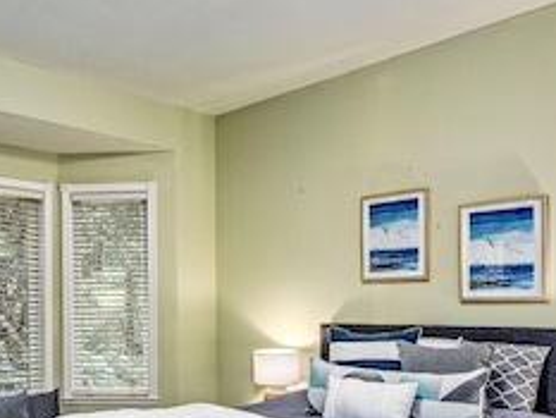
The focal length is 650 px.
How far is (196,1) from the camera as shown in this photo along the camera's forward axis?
128 inches

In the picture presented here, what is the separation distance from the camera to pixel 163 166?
4.71m

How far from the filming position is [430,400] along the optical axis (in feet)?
9.46

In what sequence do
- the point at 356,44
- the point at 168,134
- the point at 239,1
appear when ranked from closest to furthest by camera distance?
the point at 239,1 < the point at 356,44 < the point at 168,134

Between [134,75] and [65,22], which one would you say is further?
[134,75]

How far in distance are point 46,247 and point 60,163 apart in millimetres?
627

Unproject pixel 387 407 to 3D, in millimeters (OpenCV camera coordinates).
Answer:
(429, 820, 2743)

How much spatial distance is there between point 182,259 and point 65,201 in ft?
3.09

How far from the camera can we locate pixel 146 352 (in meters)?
4.50

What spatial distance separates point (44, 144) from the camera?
4295 mm

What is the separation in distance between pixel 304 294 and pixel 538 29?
1.90 metres

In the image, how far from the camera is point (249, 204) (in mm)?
4766

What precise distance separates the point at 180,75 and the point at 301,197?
1121 millimetres

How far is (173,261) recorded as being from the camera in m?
4.58

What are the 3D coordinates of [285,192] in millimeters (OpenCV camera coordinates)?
(9, -96, 4582)

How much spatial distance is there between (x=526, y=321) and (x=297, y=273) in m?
1.41

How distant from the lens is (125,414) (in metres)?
2.62

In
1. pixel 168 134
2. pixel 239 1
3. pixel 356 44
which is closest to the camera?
pixel 239 1

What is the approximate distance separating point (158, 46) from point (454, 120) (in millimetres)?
1667

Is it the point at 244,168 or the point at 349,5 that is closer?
the point at 349,5

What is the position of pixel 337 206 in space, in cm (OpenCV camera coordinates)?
(33, 1, 433)

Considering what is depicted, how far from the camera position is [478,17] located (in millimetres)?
3754

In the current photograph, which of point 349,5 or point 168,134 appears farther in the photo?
point 168,134
